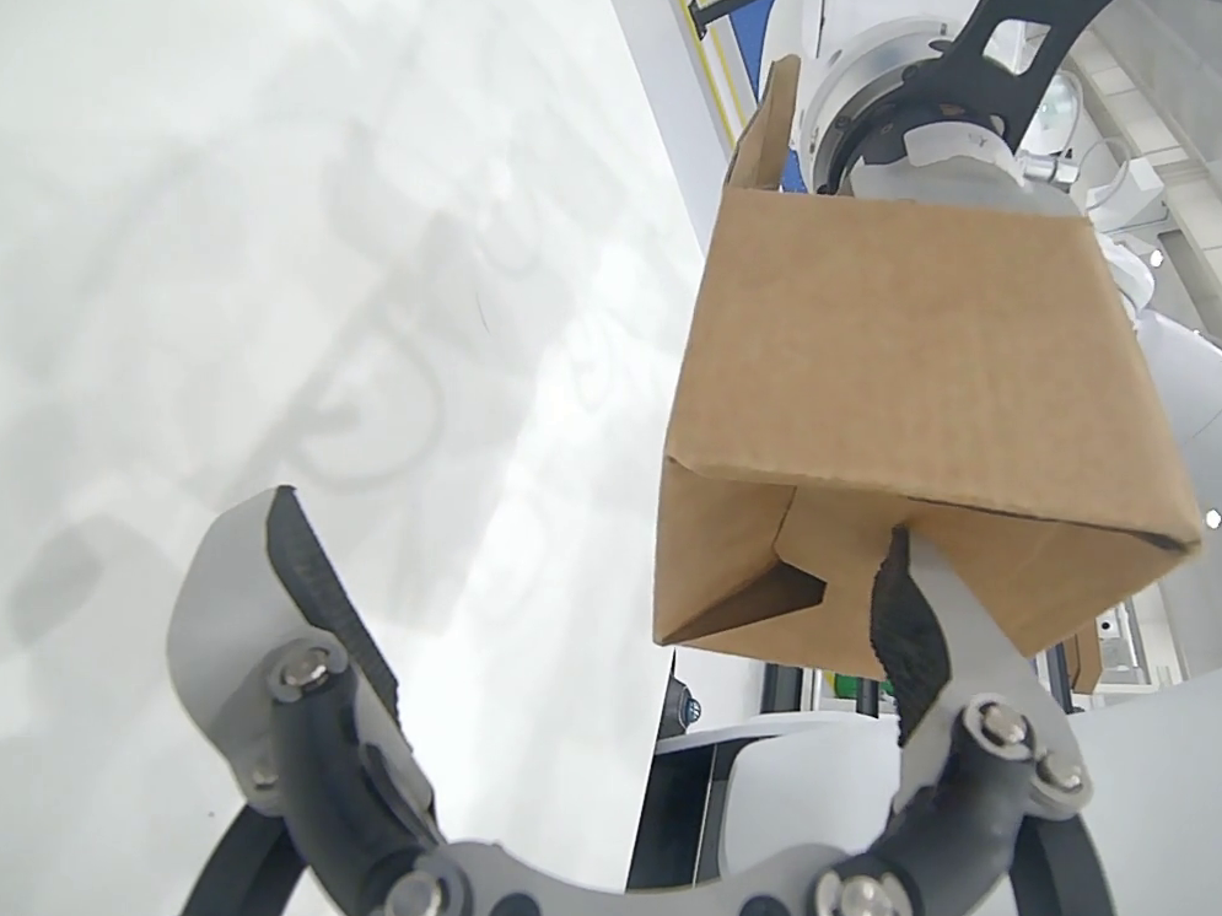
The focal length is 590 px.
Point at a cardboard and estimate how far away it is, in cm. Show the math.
Location: (941, 371)
Edges: (688, 345), (1167, 423)
Apparent size = √((1167 - 688)² + (423 - 345)²) = 485 px
Actual size ≈ 7.7 cm
Distance = focal length · actual size / apparent size = 590 · 7.7 / 485 = 9.4 cm
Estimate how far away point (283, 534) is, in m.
0.095
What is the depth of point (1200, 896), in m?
0.309
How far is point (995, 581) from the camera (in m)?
0.107
